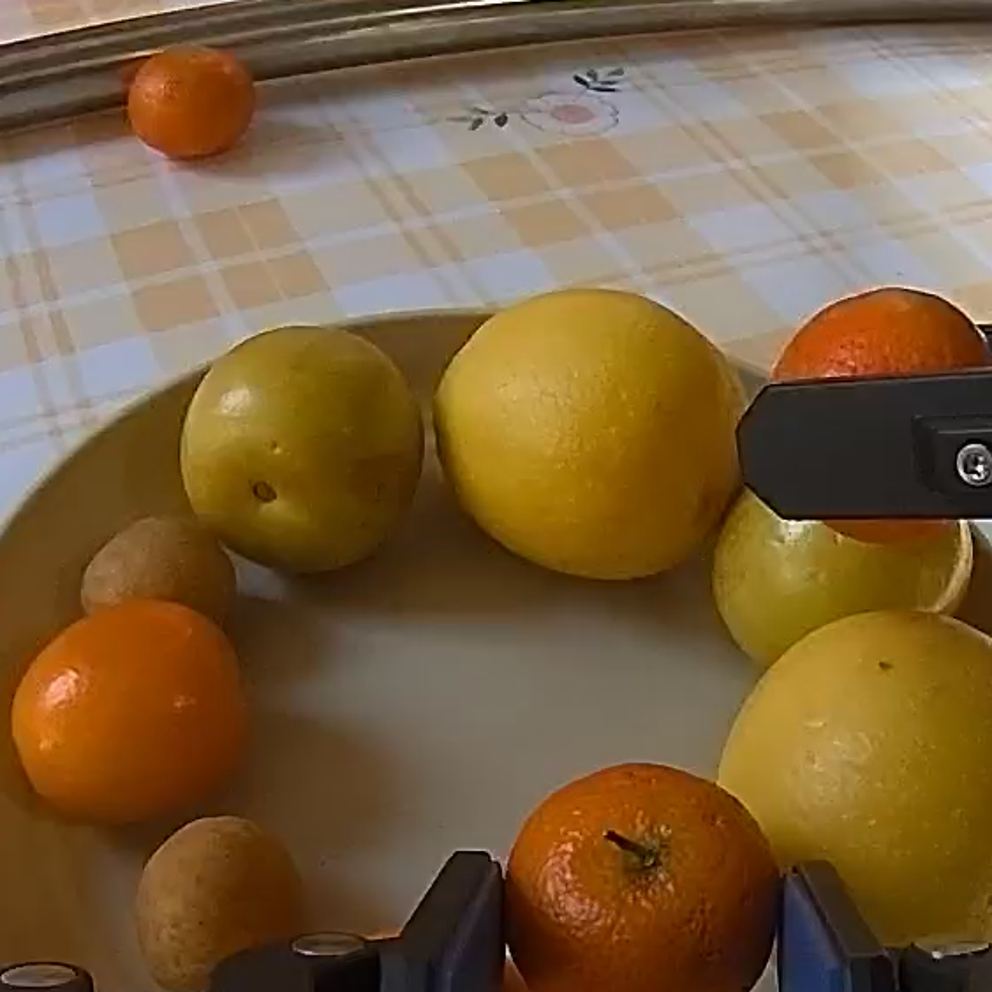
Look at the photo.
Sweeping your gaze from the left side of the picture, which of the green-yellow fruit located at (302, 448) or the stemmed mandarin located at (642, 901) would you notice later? The stemmed mandarin.
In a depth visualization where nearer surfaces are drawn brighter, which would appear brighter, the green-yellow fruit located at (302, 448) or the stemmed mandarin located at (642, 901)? The stemmed mandarin.
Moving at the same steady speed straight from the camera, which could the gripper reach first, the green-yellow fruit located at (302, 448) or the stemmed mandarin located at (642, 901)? The stemmed mandarin.
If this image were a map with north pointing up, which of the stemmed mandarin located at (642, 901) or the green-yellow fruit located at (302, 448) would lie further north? The green-yellow fruit.
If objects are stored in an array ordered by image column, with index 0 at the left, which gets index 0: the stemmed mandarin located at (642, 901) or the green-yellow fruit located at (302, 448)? The green-yellow fruit.
